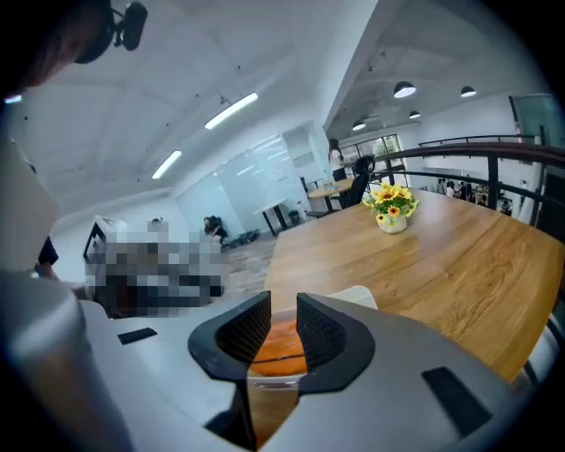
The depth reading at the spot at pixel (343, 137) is 13 feet.
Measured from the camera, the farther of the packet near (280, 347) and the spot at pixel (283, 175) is the spot at pixel (283, 175).
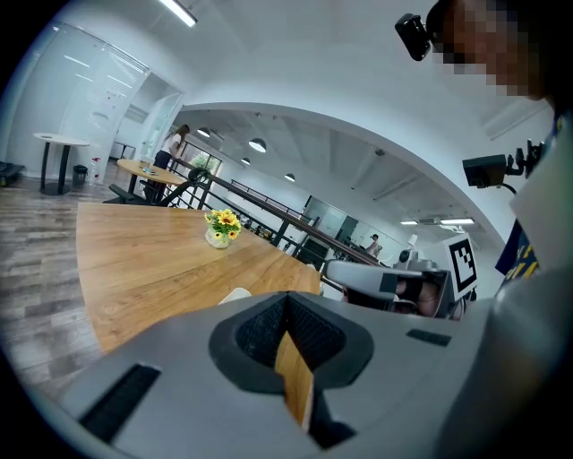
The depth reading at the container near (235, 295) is 1 foot.
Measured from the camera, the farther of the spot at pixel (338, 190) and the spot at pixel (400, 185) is the spot at pixel (338, 190).
